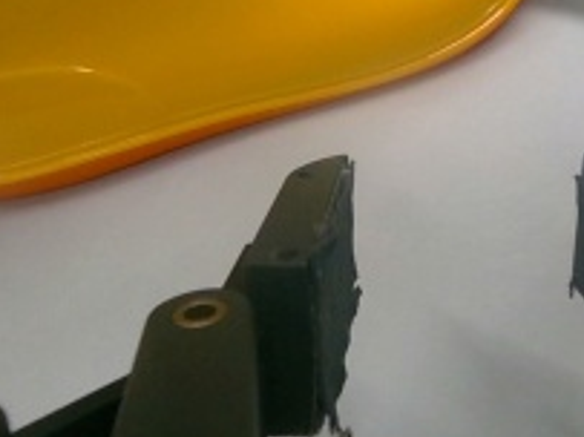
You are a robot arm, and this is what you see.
What's the distance to the surface at 277,156 from the camera position (mm)? No need to be exact. Number only.
Answer: 188
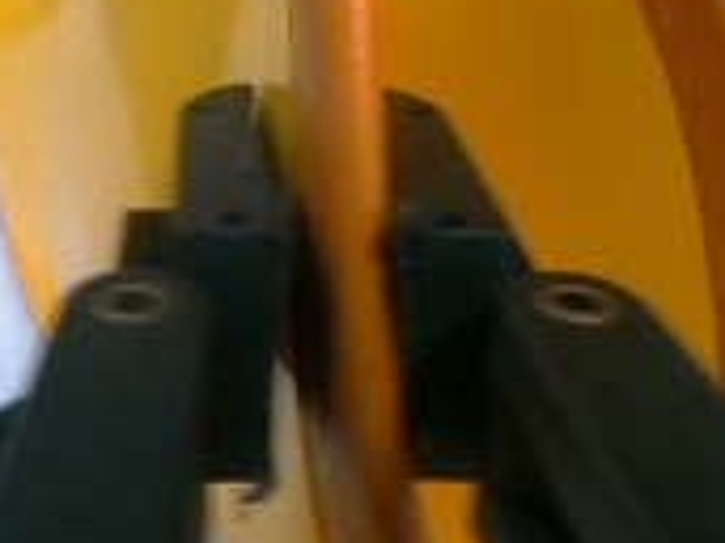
What's the distance to the surface at 103,498 from the camera position (mm)? No need to be exact. Number only.
Answer: 57
